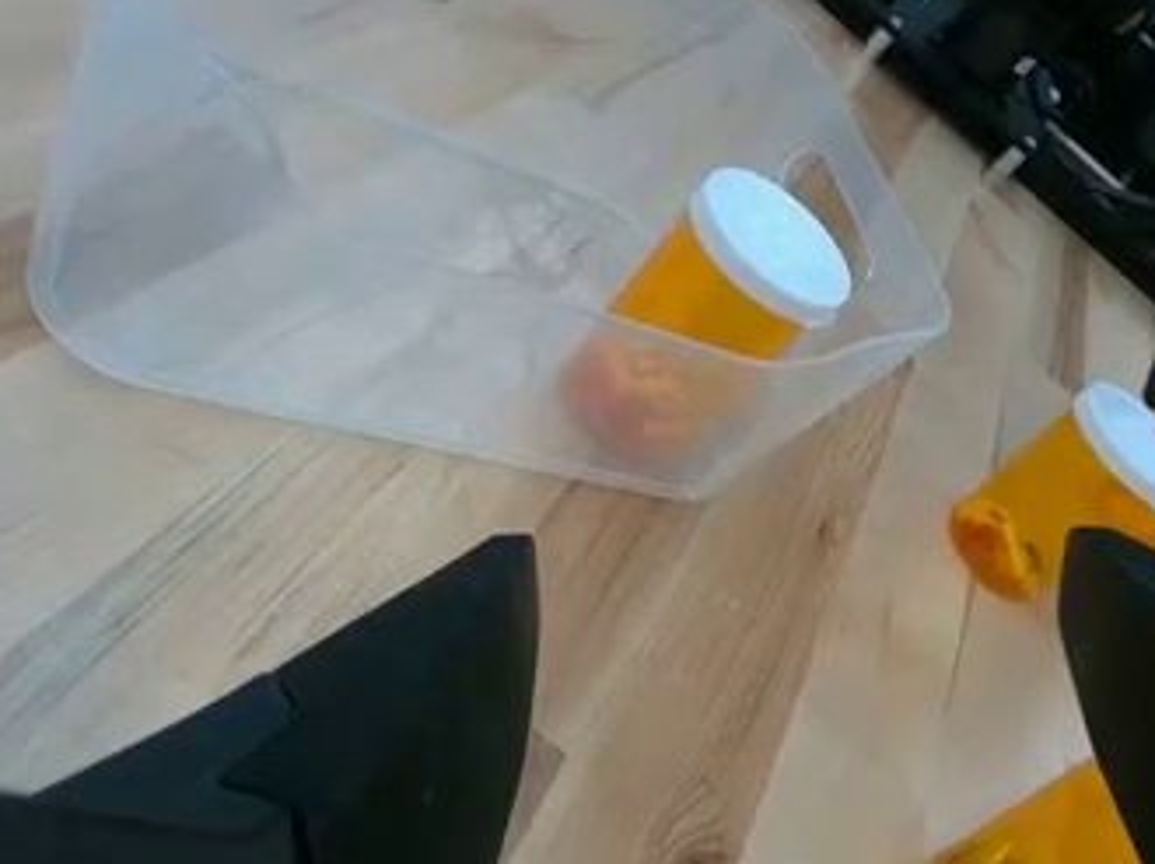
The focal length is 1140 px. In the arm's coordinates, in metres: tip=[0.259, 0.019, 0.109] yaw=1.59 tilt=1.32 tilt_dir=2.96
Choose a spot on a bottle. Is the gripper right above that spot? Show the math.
Bottle: at (719, 299)
Going straight down, the gripper lands: below the image
Offset right in the image ≈ 0.033 m
Offset up in the image ≈ 0.146 m
Image right, in the arm's axes = (cos(yaw), sin(yaw)) = (cos(1.59), sin(1.59)) = (-0.019, 1.000)
Image up, in the arm's axes = (-sin(yaw), cos(yaw)) = (-1.000, -0.019)
Move = offset right · image right + offset up · image up = 0.033 · (-0.019, 1.000) + 0.146 · (-1.000, -0.019) = (-0.147, 0.030) m
Goal = tip + move = (0.259, 0.019) + (-0.147, 0.030) = (0.112, 0.049) m
Distance to move = √((-0.147)² + 0.030²) = 0.150 m
Lined up (within 0.02 m)? 0.150 ≥ 0.02, so no
